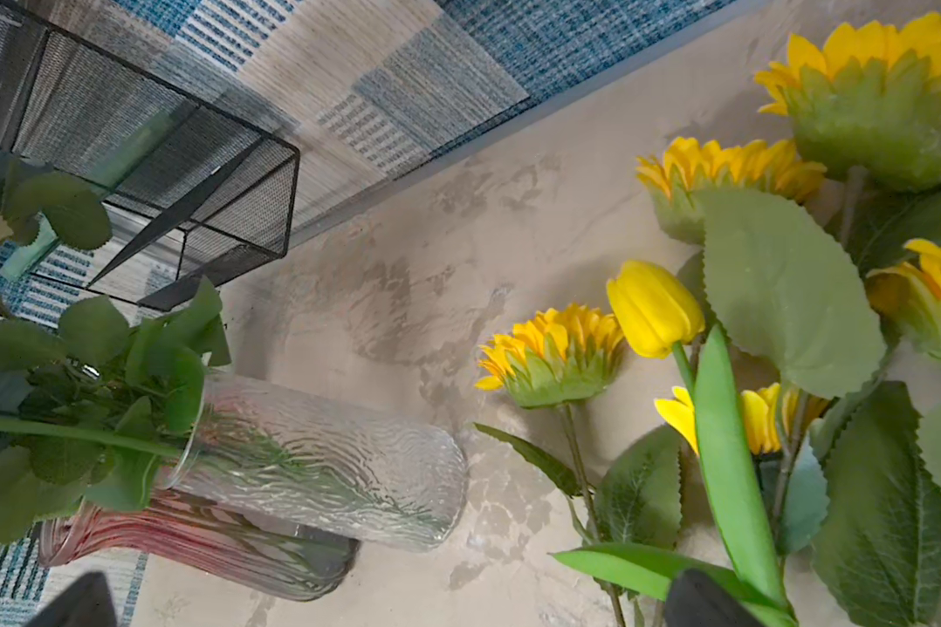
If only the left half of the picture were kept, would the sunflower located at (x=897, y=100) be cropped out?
yes

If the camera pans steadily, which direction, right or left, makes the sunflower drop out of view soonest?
left

